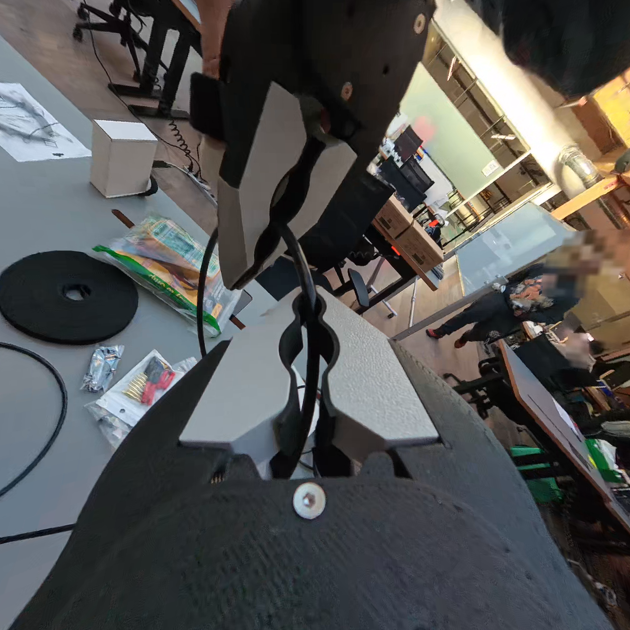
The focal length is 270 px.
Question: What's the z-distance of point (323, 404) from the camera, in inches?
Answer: Around 3.0 in.

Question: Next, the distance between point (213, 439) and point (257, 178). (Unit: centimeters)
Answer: Around 10.5 cm.

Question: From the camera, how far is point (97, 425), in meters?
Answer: Around 0.427 m.

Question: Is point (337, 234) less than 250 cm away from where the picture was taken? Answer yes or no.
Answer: Yes.

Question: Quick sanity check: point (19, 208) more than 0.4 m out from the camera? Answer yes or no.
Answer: Yes.

